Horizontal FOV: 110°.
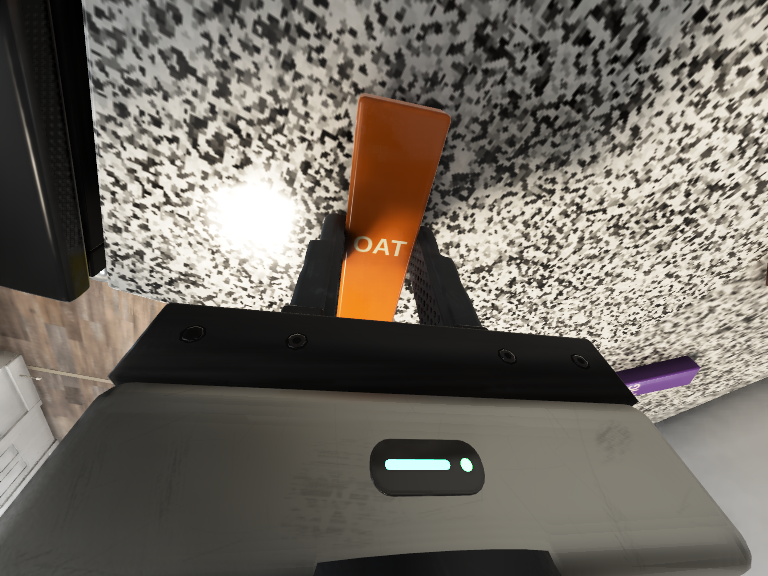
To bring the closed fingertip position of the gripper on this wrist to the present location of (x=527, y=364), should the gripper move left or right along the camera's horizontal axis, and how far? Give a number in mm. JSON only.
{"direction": "right", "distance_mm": 39}

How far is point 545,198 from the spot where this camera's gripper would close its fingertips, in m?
0.10

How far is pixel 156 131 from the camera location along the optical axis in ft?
0.43

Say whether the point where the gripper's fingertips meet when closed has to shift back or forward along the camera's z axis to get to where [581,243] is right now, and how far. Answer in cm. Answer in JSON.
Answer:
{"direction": "forward", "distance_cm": 3.7}

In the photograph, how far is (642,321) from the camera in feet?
0.80

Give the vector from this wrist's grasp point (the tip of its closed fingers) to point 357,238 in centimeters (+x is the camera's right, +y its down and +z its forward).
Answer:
(-0.9, 0.4, -1.8)

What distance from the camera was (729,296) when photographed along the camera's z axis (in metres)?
0.23

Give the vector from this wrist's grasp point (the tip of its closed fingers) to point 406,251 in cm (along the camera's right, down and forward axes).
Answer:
(1.5, 1.0, -1.1)

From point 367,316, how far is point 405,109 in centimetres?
10.9

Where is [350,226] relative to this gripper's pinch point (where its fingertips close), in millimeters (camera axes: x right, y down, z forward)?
(-12, 0, -22)

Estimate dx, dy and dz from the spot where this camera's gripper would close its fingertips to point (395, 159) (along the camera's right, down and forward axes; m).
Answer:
(0.008, -0.024, -0.040)

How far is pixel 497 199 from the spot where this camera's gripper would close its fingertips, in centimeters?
7.7

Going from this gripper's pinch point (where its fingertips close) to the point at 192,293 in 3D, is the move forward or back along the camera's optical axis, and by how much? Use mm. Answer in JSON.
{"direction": "forward", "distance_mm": 45}

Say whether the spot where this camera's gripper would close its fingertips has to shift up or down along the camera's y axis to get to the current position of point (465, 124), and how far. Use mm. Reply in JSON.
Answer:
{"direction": "up", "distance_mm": 54}

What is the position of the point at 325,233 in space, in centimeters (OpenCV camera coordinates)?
(-2.6, -2.5, 12.3)

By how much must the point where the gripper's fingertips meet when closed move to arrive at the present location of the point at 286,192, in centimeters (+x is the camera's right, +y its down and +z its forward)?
(-5.2, -2.5, 0.3)

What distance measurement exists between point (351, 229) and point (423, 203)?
0.117 feet

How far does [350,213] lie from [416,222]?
0.03 meters

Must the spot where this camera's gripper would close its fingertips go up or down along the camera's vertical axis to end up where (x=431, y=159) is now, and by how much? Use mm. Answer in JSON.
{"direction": "up", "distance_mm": 24}

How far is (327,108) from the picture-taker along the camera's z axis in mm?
129
